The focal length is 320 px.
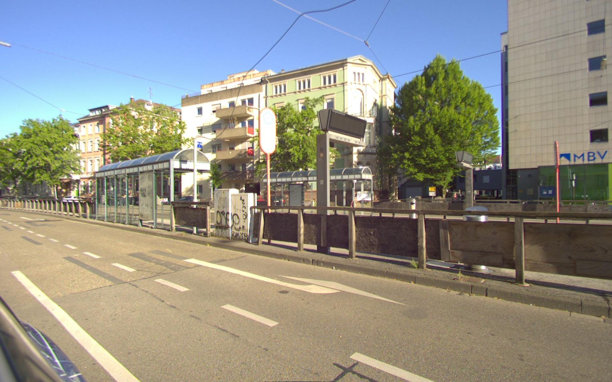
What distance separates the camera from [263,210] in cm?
834

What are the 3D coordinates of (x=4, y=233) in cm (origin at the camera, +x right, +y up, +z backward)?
(-1204, -174, -1289)

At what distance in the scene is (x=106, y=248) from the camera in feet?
29.2

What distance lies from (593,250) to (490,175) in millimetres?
68884

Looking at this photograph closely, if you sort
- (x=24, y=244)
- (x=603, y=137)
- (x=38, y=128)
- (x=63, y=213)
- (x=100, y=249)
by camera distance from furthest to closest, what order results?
(x=38, y=128), (x=603, y=137), (x=63, y=213), (x=24, y=244), (x=100, y=249)

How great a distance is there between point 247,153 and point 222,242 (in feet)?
106

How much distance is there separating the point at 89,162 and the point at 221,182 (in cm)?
3641

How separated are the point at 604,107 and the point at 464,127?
1241 centimetres

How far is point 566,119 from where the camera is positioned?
1208 inches

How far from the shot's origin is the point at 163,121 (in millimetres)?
42880

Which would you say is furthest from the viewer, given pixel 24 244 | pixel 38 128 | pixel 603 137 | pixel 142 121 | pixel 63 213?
pixel 38 128

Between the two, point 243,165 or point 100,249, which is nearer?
point 100,249

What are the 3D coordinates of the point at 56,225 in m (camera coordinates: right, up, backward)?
(-12.40, -1.74, -16.09)

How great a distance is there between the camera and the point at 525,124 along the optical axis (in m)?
32.9

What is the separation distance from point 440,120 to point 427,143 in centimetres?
334

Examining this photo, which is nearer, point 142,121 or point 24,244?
point 24,244

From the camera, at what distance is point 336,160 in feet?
119

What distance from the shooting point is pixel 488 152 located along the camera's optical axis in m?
31.9

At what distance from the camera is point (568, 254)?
4.26 meters

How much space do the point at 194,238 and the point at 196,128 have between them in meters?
40.2

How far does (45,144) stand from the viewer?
52.8 meters

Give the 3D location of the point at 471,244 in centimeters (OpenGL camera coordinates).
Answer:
(270, -85, -503)

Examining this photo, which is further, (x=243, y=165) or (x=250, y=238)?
(x=243, y=165)
